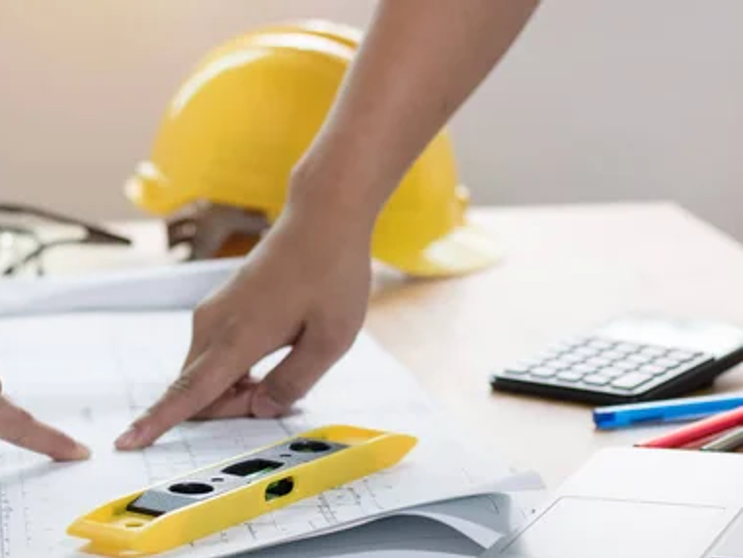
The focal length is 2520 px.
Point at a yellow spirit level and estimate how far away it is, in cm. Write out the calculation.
Pixel: (236, 488)
Endpoints: (73, 535), (412, 438)
Size in the image = √((412 − 73)² + (535 − 438)²) = 353 px
Physical size ≈ 16.4 cm
Depth = focal length × physical size / size in the image = 2520 × 16.4 / 353 = 117.1 cm
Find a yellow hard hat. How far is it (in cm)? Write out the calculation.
Pixel: (277, 127)
Endpoints: (176, 92), (496, 248)
Size in the image = √((496 − 176)² + (248 − 92)²) = 356 px
Physical size ≈ 24.5 cm
Depth = focal length × physical size / size in the image = 2520 × 24.5 / 356 = 173.4 cm
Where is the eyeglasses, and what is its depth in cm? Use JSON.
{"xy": [30, 233], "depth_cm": 184.3}
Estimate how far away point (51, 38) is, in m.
2.39
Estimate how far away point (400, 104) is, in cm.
139.3
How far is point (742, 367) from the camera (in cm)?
144.0
